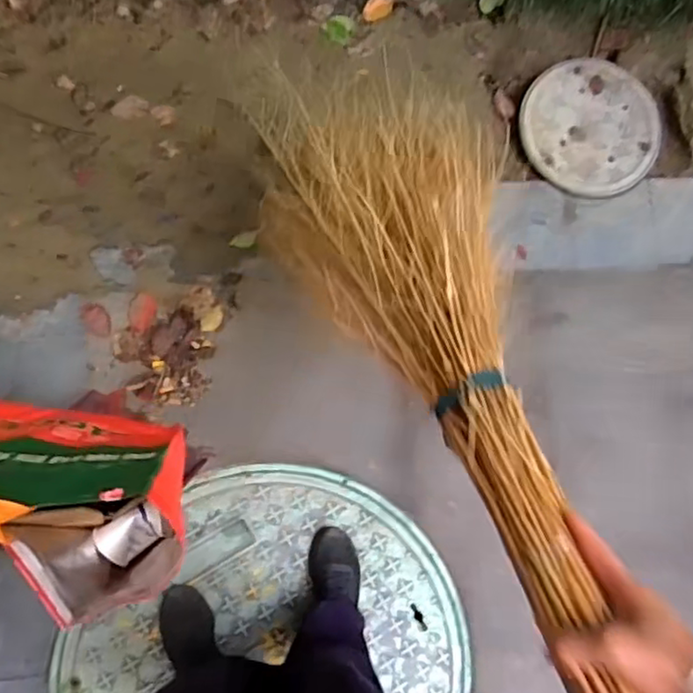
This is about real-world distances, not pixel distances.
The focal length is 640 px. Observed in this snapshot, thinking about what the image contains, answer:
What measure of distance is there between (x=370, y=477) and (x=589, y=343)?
1.924ft

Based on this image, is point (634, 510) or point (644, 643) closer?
point (644, 643)

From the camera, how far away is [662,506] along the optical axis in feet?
4.753

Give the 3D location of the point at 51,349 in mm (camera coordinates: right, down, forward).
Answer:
(-580, 5, 1251)

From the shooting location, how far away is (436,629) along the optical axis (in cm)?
126.9

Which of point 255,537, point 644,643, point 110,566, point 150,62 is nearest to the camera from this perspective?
point 644,643

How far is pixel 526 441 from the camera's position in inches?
22.80

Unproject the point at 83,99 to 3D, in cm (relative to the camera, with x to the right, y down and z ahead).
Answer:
(-55.4, -51.9, 133.7)

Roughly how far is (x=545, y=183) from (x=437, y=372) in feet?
3.187

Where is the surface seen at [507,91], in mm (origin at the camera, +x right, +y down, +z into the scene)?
(380, -603, 1504)

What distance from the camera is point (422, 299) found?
73.8cm

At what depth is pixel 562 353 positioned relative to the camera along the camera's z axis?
1455mm

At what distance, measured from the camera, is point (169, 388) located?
1258 millimetres

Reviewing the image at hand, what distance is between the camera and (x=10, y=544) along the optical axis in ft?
1.937

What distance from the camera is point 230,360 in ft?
4.237

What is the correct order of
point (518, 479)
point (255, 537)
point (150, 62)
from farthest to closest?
point (150, 62)
point (255, 537)
point (518, 479)

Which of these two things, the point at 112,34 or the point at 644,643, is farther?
the point at 112,34

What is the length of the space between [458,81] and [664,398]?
0.869 metres

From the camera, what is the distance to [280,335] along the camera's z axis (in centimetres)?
130.3

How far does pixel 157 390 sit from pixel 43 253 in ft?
1.184

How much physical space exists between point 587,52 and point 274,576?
146.9 centimetres

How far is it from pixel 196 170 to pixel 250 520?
73.4cm

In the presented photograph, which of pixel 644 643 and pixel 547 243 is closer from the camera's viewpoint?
pixel 644 643
